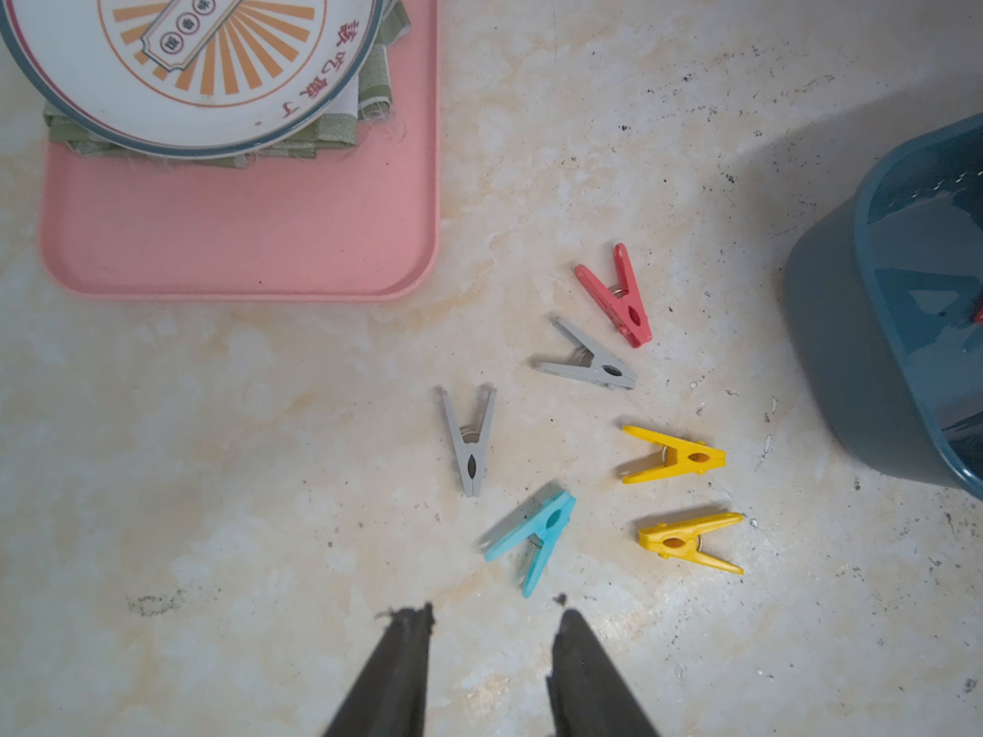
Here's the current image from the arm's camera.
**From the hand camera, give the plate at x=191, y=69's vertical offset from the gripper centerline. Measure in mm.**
Up by 126 millimetres.

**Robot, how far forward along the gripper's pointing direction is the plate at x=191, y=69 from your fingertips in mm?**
220 millimetres.

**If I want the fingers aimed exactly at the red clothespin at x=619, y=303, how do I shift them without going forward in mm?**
Right by 80 millimetres, then up by 18 millimetres.

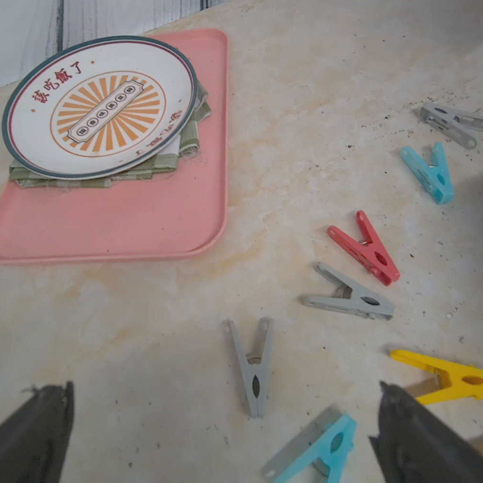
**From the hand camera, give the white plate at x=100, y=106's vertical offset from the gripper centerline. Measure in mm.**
Up by 24 millimetres.

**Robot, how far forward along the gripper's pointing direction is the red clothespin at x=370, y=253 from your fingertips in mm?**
130 millimetres.

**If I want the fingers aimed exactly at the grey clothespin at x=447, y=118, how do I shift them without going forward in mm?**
Right by 217 millimetres, then up by 24 millimetres.

